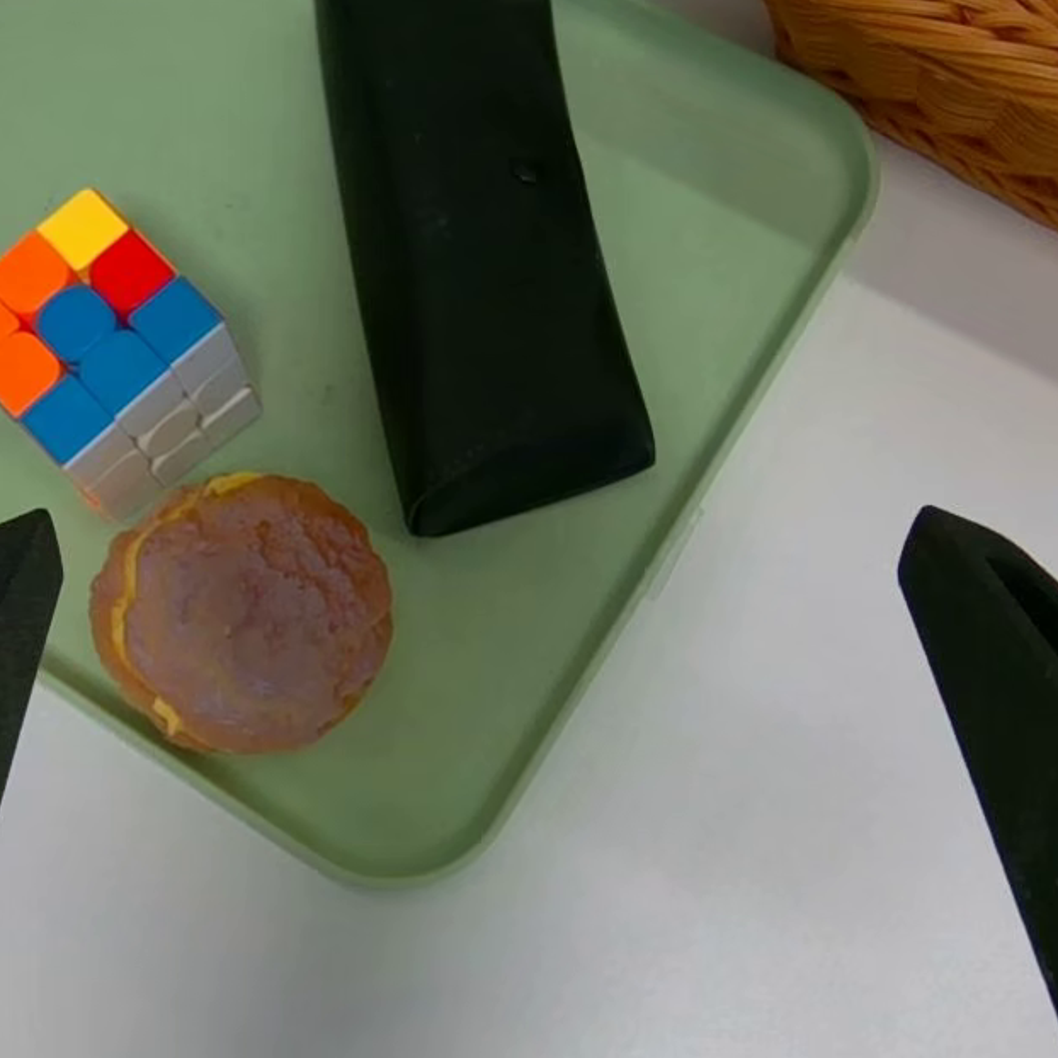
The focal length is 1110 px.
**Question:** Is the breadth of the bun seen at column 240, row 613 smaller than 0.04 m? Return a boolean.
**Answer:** False

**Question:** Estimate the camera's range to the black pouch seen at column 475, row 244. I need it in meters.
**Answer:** 0.29 m.

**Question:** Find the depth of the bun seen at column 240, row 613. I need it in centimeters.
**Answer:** 26 cm.

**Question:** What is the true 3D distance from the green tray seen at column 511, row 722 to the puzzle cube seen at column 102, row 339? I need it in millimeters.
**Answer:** 148 mm.

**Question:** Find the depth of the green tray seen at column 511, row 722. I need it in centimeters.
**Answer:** 30 cm.

